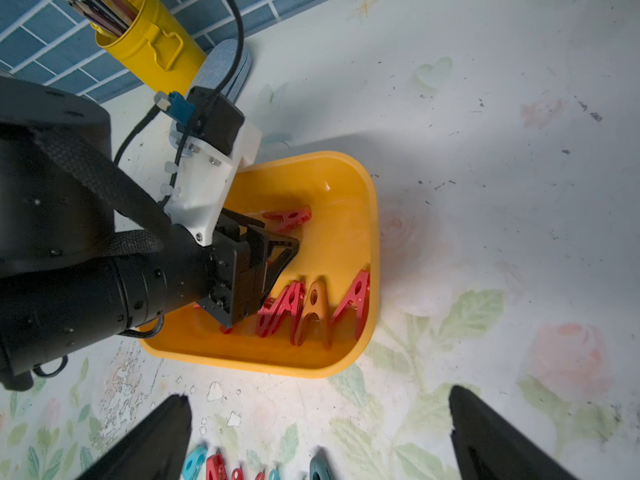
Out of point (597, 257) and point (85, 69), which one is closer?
point (597, 257)

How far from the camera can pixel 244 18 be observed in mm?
431

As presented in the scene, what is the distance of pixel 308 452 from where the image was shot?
0.235 meters

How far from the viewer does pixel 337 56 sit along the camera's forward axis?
0.343 meters

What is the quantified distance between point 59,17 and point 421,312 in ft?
2.214

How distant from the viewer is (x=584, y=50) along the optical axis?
0.787ft

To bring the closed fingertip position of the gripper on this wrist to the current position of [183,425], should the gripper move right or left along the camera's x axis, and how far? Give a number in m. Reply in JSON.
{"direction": "left", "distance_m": 0.045}

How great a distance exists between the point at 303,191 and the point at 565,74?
0.243 metres

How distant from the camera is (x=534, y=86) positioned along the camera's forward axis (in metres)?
0.247

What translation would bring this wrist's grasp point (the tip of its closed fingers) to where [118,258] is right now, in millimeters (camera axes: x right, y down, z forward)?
(-105, -44, 46)

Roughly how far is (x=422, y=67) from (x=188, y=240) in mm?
283

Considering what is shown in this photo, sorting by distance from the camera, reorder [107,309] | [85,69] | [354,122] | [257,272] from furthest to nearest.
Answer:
[85,69], [354,122], [257,272], [107,309]

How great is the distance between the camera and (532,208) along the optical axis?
223 mm

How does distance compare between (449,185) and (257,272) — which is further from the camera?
(449,185)

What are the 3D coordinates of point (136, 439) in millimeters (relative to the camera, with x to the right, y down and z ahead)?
(-52, 52, 72)

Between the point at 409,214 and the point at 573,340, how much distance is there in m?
0.143

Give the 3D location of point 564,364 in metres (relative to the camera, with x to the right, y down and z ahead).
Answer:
(0.169, 0.081, 0.191)

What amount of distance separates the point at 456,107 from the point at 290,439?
13.04 inches

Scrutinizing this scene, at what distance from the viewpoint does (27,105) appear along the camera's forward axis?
0.094 meters

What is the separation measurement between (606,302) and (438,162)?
15.4cm

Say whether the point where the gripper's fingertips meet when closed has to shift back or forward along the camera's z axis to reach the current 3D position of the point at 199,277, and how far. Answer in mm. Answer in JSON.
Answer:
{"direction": "forward", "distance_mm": 87}

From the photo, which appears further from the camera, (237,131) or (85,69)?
(85,69)

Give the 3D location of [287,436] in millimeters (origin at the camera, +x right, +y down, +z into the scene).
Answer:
(-30, 170, 245)

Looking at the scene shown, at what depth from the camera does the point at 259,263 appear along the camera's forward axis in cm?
20.5

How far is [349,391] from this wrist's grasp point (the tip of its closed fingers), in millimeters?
162

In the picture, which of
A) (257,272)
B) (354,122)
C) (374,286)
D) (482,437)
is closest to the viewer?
(482,437)

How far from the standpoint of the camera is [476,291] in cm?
22.1
